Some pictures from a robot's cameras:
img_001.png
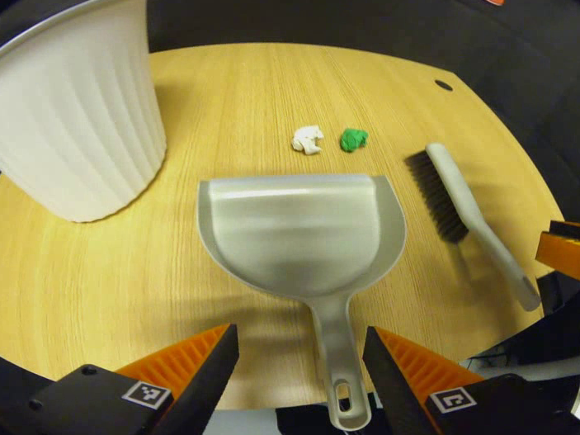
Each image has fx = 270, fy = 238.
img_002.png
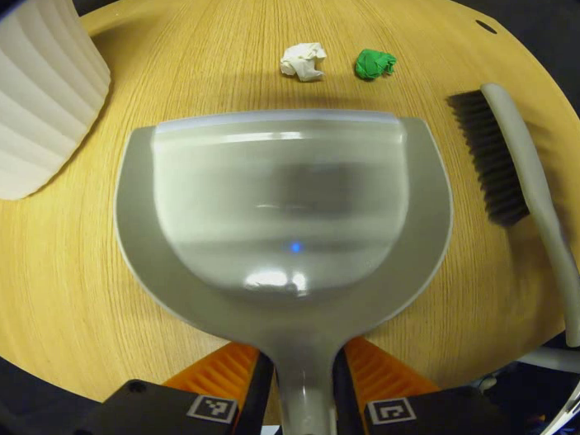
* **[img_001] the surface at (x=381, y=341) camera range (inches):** 4.4
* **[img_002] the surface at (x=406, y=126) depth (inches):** 5.6
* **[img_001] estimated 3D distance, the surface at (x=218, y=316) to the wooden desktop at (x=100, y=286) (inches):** 4.2
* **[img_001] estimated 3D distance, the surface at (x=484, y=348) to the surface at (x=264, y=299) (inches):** 8.6
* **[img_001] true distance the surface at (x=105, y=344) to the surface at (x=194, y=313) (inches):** 3.5
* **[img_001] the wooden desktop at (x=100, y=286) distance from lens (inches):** 6.8
